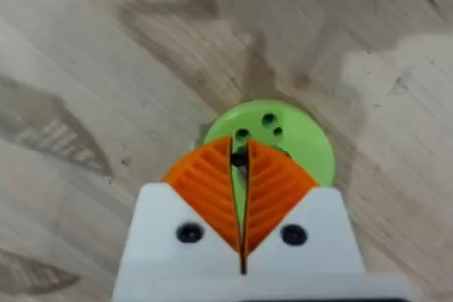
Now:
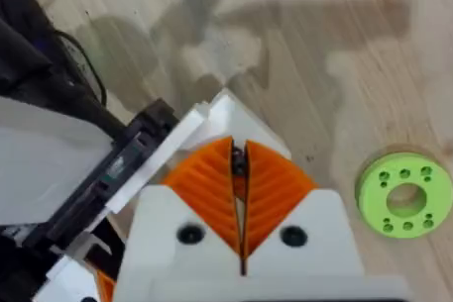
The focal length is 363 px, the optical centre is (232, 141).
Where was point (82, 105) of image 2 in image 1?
out of view
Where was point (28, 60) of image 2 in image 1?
out of view
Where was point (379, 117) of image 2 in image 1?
[180, 70]
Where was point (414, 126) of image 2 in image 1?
[234, 63]
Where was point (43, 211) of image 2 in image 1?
out of view
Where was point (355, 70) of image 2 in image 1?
[113, 18]
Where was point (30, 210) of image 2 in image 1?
out of view
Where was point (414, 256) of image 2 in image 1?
hidden
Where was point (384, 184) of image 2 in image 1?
hidden
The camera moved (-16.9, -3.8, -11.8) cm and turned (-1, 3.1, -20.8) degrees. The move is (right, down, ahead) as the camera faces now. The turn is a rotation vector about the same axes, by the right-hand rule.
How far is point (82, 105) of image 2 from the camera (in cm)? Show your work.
Match in image 1: out of view, so can't triangulate
Depth by eye ≈ 20.2 cm
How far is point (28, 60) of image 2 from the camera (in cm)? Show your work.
Match in image 1: out of view, so can't triangulate
Depth by eye ≈ 19.1 cm
